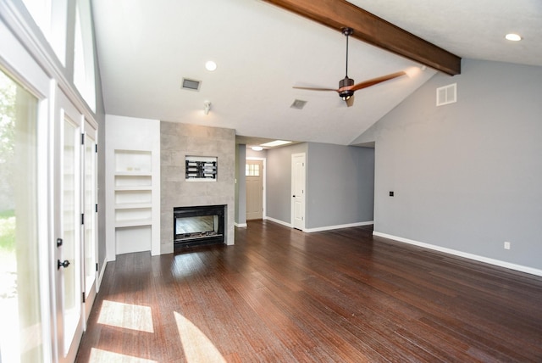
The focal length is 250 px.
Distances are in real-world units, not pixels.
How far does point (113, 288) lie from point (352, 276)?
11.2 feet

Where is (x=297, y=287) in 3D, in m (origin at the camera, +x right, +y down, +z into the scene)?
(0.36, 1.45, 3.45)

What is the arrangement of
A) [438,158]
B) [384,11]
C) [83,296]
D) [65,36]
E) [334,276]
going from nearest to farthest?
1. [65,36]
2. [83,296]
3. [384,11]
4. [334,276]
5. [438,158]

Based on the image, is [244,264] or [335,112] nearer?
[244,264]

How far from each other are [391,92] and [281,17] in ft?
10.8

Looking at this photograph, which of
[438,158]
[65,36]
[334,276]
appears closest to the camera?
[65,36]

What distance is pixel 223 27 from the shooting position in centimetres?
322

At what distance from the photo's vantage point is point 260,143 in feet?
24.5

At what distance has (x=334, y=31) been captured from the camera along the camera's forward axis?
350 cm

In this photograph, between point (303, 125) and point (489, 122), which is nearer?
point (489, 122)

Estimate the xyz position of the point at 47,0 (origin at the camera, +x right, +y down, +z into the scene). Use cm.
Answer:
(-159, -129, 180)

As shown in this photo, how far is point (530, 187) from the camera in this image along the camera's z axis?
13.2ft

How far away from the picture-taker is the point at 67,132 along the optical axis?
80.4 inches

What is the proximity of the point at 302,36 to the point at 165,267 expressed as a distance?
415 centimetres

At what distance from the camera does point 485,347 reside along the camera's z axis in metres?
2.25

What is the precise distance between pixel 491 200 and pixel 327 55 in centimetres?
382

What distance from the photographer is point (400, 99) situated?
5812mm

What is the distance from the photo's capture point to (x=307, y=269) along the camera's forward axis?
4.17 metres

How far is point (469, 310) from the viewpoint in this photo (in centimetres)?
288

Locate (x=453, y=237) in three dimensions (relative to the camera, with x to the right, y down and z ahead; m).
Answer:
(3.58, 1.10, 4.95)

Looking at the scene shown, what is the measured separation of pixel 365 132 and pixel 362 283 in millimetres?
4409

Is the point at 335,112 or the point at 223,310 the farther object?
the point at 335,112

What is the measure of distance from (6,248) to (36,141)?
0.65 metres
